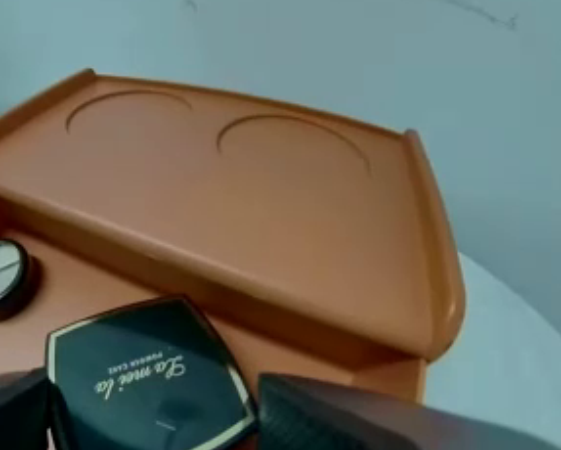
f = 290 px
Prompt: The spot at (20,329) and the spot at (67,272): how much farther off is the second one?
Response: 3.2 cm.

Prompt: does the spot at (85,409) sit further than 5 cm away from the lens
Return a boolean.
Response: True

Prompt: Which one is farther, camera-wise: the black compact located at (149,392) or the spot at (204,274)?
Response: The spot at (204,274).

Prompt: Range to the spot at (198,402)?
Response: 7.9 cm.

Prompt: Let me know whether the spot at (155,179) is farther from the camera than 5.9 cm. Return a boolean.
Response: True

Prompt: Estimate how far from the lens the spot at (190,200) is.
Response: 12.3 cm.

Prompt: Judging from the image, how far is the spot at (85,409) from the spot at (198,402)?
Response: 3.4 cm.

